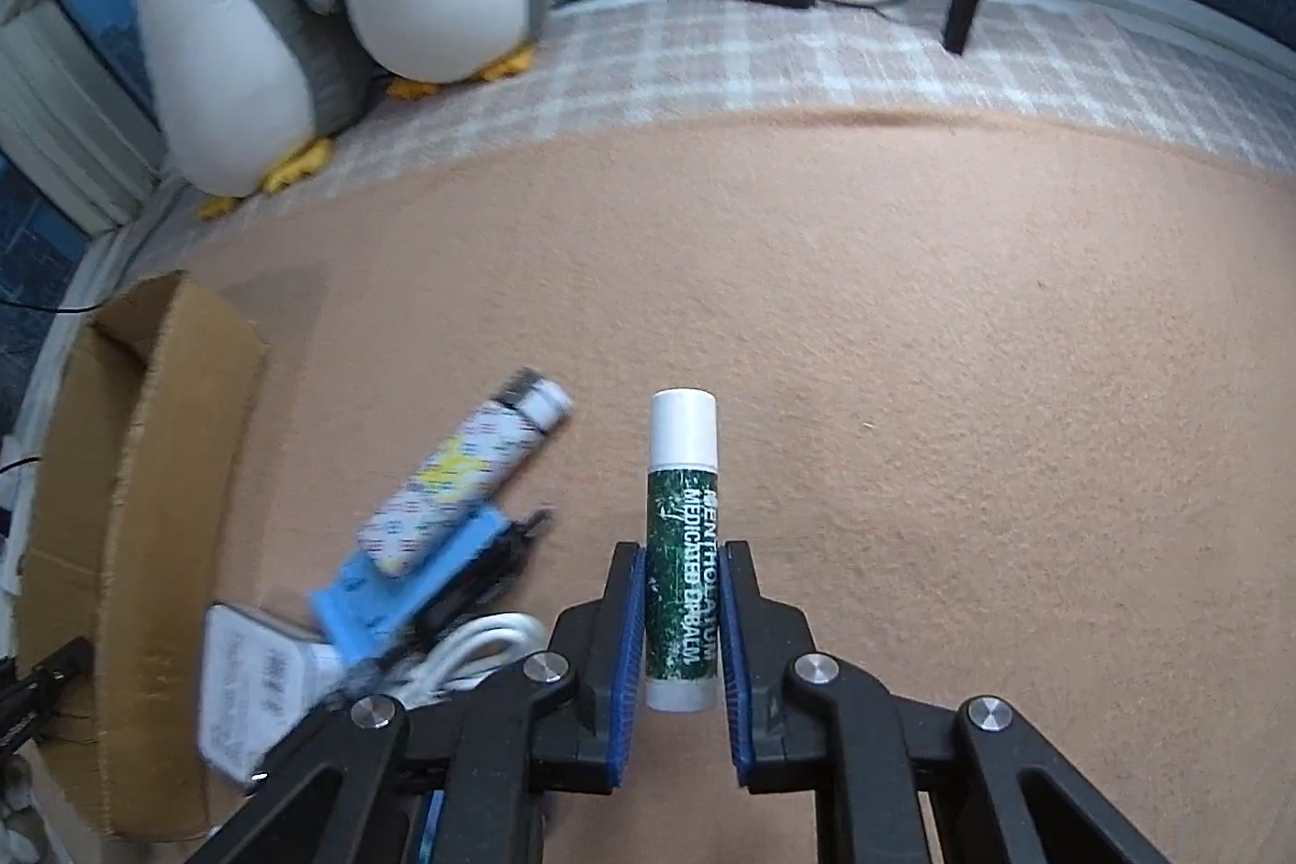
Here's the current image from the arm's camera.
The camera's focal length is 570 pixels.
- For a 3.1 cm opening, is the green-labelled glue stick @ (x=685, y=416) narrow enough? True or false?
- True.
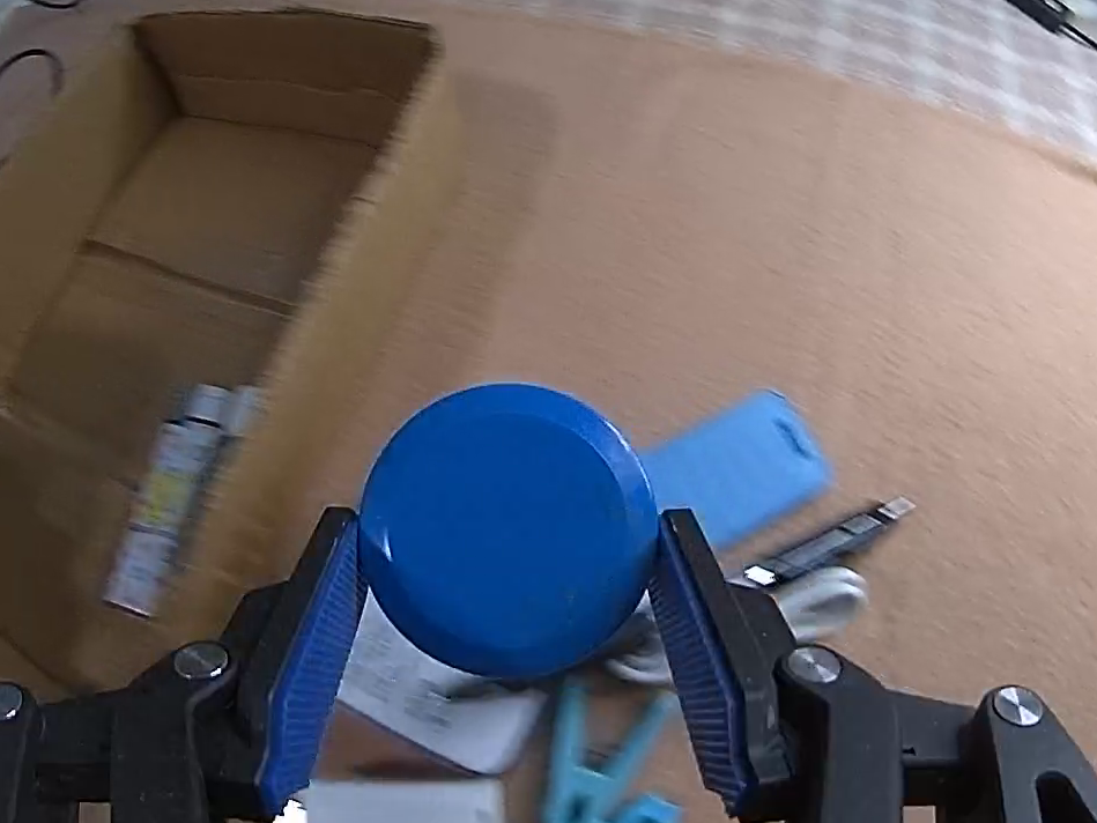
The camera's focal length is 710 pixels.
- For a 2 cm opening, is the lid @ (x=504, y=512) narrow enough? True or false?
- False.
